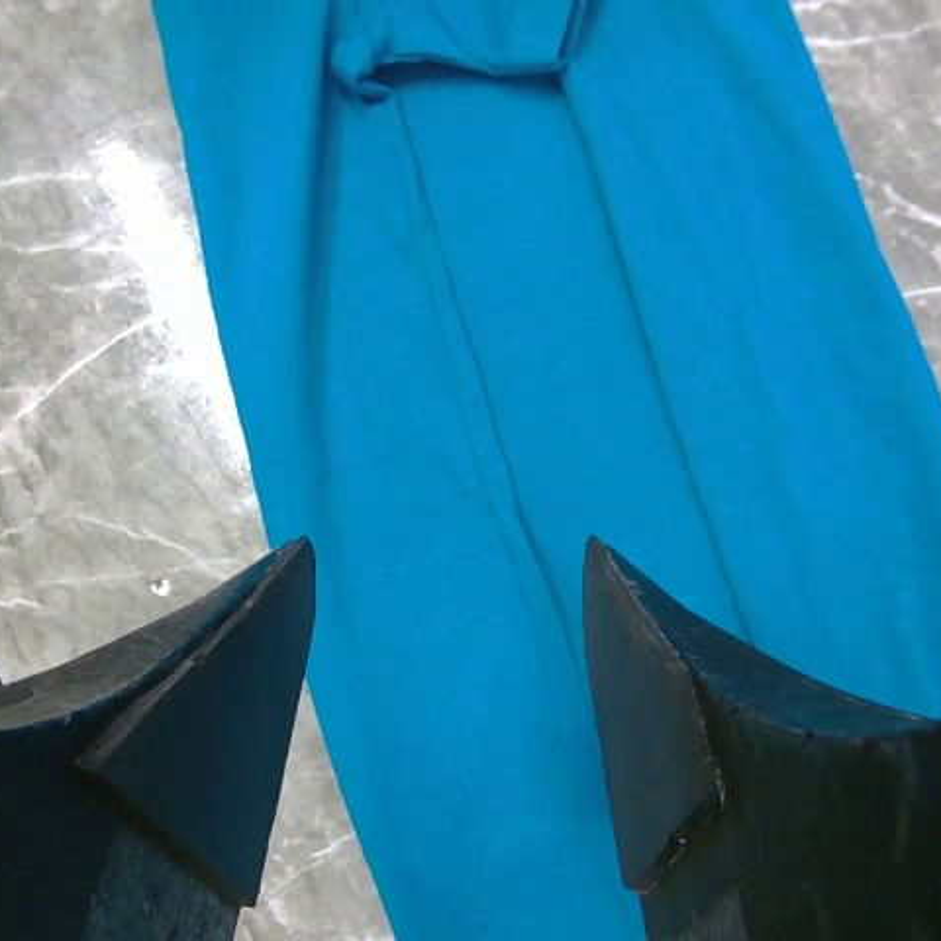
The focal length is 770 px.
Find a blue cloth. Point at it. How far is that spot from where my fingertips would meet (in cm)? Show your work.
Where the fingertips would meet: at (444, 562), depth ≈ 14.9 cm
Blue cloth: at (555, 289), depth ≈ 28.6 cm
Forward = object depth − fingertip depth = 28.6 − 14.9 = 13.7 cm
Right of the fingertips ≈ 3.6 cm
Down from the fingertips ≈ -8.4 cm
Total distance = √(forward² + right² + down²) = √(13.7² + 3.6² + (-8.4)²) = 16.5 cm
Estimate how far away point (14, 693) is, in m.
0.079
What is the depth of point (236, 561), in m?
0.289
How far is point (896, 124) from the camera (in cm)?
28.4
